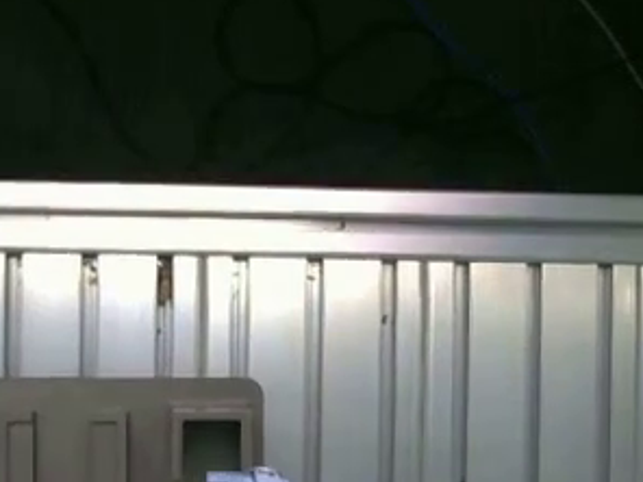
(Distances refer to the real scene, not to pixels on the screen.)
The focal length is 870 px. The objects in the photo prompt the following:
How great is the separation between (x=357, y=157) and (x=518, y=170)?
246mm

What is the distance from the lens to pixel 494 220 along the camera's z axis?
1.572 feet

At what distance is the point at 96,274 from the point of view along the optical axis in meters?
0.445

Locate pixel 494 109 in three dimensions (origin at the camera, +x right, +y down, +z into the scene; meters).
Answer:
(0.257, -0.195, 1.375)

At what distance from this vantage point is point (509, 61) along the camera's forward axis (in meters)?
1.386

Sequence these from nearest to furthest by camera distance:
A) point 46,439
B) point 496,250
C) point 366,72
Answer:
1. point 46,439
2. point 496,250
3. point 366,72

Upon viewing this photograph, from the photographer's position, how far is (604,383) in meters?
0.481

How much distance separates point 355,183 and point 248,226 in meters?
0.877

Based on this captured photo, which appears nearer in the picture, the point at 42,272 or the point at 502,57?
the point at 42,272

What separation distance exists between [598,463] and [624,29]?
3.569 feet

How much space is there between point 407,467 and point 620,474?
0.383ft

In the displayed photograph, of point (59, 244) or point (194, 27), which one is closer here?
point (59, 244)

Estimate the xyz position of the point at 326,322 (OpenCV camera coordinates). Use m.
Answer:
(0.002, 0.044, 0.461)

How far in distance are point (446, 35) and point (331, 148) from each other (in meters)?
0.247

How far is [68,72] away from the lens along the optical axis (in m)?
1.285

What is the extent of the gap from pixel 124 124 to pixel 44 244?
34.57 inches

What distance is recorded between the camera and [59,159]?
1268 mm

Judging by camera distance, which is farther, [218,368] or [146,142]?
[146,142]

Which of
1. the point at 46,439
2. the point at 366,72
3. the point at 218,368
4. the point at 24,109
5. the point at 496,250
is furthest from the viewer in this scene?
the point at 366,72

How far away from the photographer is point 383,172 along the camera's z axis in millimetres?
1339

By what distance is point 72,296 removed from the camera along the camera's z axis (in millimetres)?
441

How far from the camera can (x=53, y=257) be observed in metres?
0.442

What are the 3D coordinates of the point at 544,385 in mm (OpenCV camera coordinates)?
(119, 78, 475)
